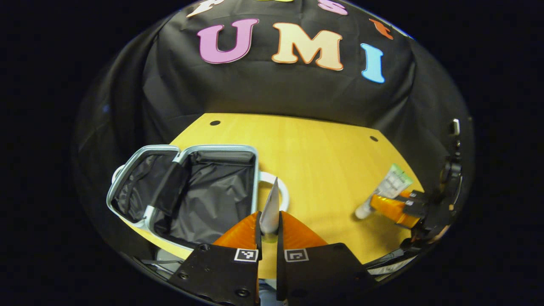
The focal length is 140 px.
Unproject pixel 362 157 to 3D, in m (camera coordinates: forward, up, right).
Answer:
(0.474, -0.007, 0.376)

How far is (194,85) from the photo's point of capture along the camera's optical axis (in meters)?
0.55

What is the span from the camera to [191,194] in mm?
288

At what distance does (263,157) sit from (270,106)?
363 mm

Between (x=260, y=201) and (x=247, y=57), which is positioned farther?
(x=247, y=57)

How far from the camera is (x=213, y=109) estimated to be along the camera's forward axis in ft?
2.21

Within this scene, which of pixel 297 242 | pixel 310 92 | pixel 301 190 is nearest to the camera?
pixel 297 242

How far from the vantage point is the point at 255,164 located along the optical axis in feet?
1.03

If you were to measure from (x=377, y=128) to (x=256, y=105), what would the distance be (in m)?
0.78

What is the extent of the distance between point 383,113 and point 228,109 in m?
0.93

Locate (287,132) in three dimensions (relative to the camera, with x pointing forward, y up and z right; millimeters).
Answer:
(570, 110, 68)

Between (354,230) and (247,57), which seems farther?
(247,57)

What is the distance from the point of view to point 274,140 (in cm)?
51.8

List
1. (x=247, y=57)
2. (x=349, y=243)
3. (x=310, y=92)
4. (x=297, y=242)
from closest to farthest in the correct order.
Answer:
(x=297, y=242) < (x=349, y=243) < (x=247, y=57) < (x=310, y=92)

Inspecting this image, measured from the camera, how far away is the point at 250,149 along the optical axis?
362 millimetres

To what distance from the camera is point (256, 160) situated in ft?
1.07

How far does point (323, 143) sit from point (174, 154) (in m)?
0.55

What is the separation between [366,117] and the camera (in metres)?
0.64

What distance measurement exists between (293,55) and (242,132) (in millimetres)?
464

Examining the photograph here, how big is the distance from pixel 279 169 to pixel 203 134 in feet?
1.23

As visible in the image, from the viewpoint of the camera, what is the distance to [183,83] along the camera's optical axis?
1.729 feet

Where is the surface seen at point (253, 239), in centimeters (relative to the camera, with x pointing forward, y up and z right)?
(8.2, -7.1, -1.4)

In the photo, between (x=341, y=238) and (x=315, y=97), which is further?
(x=315, y=97)
